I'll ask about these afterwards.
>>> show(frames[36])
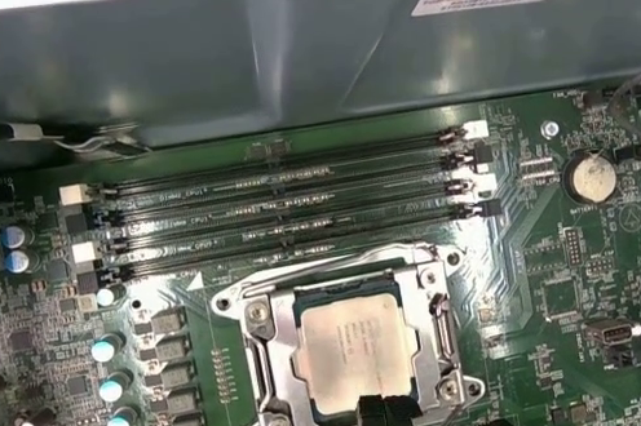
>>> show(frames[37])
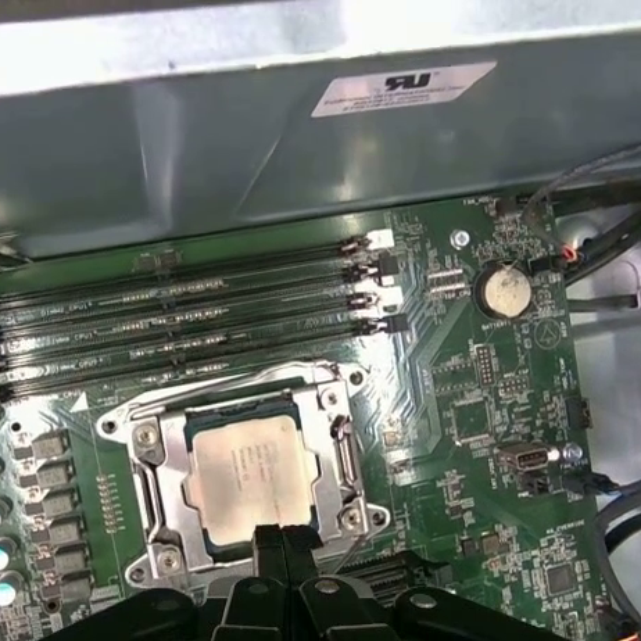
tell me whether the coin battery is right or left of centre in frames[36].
right
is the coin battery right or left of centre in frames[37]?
right
